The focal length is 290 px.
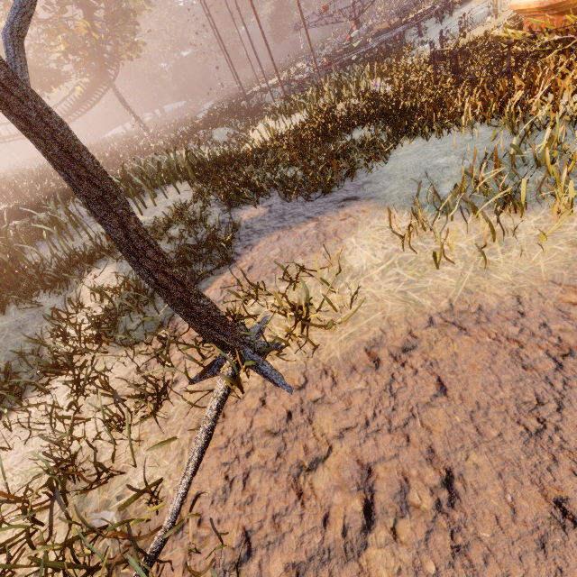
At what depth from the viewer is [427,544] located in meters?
1.39

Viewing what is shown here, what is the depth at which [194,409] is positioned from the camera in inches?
98.2

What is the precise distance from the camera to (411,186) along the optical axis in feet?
12.6

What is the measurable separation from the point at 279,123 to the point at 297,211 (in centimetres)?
1149

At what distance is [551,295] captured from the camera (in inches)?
79.9

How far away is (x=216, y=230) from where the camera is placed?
17.3ft

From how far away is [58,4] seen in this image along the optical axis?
23109 mm

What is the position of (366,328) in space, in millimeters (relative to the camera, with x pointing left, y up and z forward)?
(-665, -342, 2459)

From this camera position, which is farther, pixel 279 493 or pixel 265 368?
pixel 265 368

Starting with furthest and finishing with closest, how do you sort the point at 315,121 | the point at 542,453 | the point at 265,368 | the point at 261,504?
the point at 315,121, the point at 265,368, the point at 261,504, the point at 542,453

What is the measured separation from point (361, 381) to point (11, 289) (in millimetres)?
6556

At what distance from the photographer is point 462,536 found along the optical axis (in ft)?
4.49

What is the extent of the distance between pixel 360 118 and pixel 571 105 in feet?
20.5

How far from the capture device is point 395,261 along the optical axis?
2922 mm

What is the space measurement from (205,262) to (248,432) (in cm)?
268

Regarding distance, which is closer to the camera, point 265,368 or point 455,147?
point 265,368

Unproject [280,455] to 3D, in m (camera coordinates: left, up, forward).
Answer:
(0.05, -1.14, 1.96)

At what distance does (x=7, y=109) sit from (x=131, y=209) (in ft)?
2.04

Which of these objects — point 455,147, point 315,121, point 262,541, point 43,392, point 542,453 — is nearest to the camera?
point 542,453

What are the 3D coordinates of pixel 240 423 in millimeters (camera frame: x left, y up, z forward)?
(376, -1051, 2250)

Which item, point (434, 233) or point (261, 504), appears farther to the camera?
point (434, 233)

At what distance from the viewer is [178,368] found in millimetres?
2936

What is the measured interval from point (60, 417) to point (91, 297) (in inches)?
101
